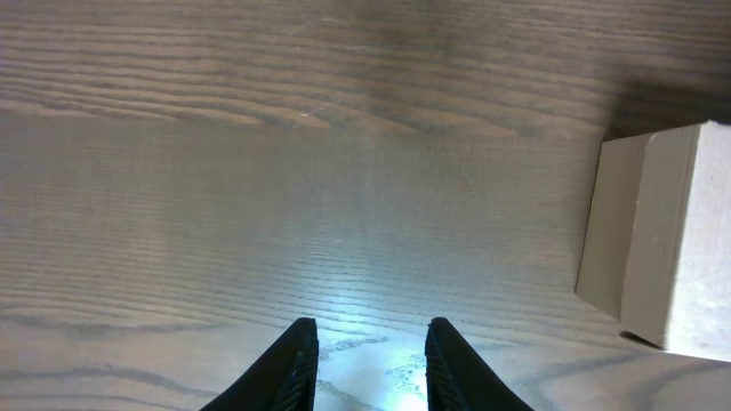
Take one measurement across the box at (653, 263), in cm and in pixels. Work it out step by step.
Actual span ≈ 13.6 cm
Edge pixels: (653, 134), (653, 345)
Span in the image = 345 - 134 = 211 px
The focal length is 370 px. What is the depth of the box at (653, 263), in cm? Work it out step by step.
Depth = focal length · actual span / span in the image = 370 · 13.6 / 211 = 23.8 cm
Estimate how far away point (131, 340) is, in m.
0.339
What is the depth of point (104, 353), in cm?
34.0
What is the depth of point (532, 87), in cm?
31.5
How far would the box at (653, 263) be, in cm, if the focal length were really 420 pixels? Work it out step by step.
Depth = focal length · actual span / span in the image = 420 · 13.6 / 211 = 27.1 cm
